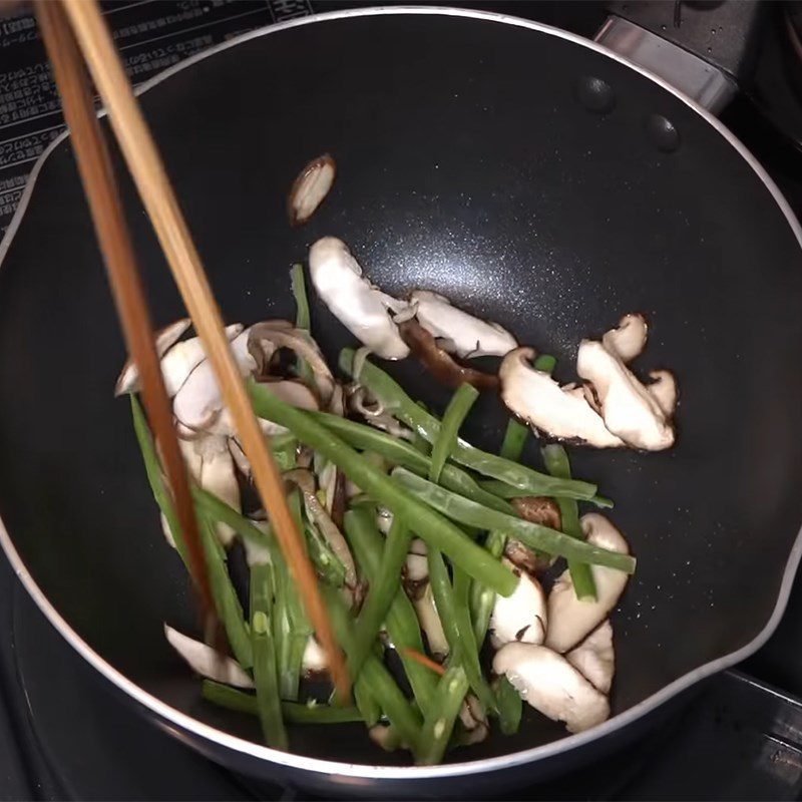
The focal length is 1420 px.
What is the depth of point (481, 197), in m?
0.394
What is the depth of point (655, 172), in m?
0.365
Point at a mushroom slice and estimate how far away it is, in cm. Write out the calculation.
Pixel: (607, 590)
Edge pixels: (559, 652), (613, 525)
Size in pixels = sqrt((613 - 559)^2 + (652 - 525)^2) = 138 px
Real size: about 3.4 cm
Distance = focal length * real size / size in pixels = 1420 * 3.4 / 138 = 35.0 cm
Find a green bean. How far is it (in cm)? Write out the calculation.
Pixel: (385, 491)
Edge pixels: (249, 385), (513, 587)
Size in pixels = sqrt((513 - 249)^2 + (587 - 385)^2) = 332 px
Real size: about 8.2 cm
Distance = focal length * real size / size in pixels = 1420 * 8.2 / 332 = 35.1 cm
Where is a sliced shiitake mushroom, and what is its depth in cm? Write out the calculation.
Pixel: (442, 359)
Edge pixels: (398, 328), (491, 389)
Size in pixels = sqrt((491 - 398)^2 + (389 - 328)^2) = 111 px
Real size: about 3.0 cm
Distance = focal length * real size / size in pixels = 1420 * 3.0 / 111 = 38.4 cm
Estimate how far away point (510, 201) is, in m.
0.392
